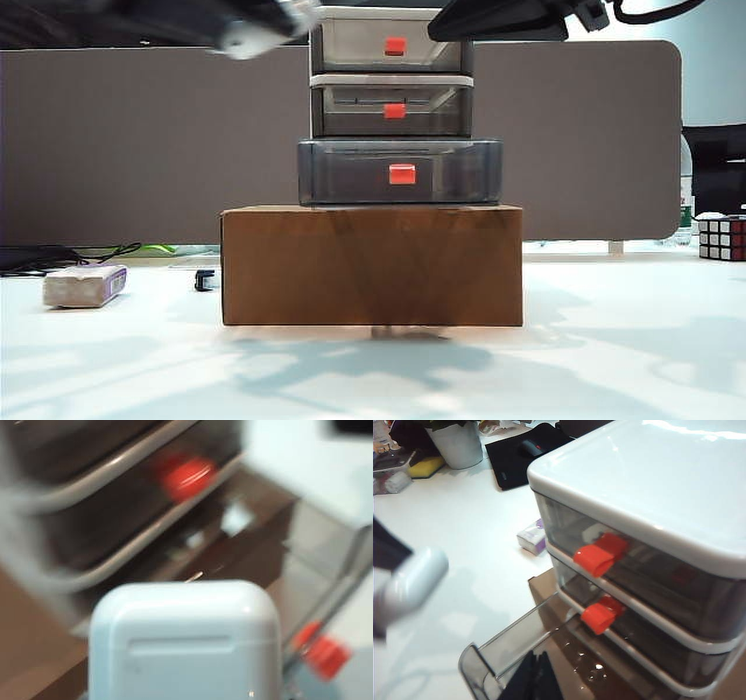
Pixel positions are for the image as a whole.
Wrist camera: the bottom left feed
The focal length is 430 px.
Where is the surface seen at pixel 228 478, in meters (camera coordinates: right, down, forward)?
(0.026, -0.050, 0.262)

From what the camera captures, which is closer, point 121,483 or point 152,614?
point 152,614

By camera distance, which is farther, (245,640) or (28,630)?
(28,630)

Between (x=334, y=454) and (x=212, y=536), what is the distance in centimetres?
25.6

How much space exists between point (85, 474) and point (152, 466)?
0.136 feet

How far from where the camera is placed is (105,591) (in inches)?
9.01

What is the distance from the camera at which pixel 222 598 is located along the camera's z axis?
0.095 meters

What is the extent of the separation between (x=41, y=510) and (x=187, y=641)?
10.1 cm

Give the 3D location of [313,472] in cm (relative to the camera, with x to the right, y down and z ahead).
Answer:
(13.3, -9.3, 43.8)

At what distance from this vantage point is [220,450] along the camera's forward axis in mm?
231

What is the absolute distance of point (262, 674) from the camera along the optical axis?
0.093m

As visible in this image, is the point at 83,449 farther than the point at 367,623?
No

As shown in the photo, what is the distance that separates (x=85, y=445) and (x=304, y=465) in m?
0.333

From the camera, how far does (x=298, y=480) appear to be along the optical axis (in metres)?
0.431

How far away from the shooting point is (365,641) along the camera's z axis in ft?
1.054

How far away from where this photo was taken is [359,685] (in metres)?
0.302

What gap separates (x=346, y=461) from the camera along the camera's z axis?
0.446 metres

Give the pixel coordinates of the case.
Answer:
[185,678]
